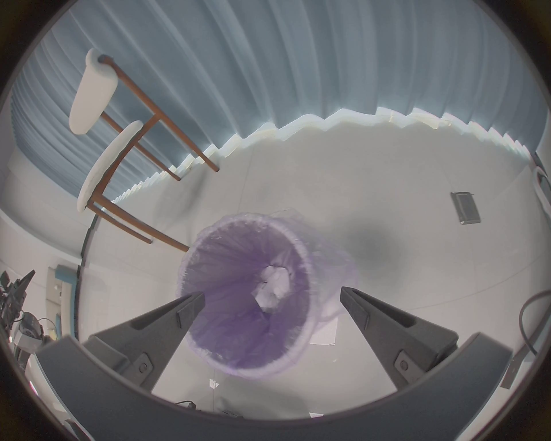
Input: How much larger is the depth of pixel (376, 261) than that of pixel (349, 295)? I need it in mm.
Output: 249
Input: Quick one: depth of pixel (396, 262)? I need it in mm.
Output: 311
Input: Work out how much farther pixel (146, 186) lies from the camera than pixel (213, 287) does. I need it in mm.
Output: 814
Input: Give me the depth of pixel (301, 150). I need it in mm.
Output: 583
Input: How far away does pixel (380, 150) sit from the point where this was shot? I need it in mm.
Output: 459
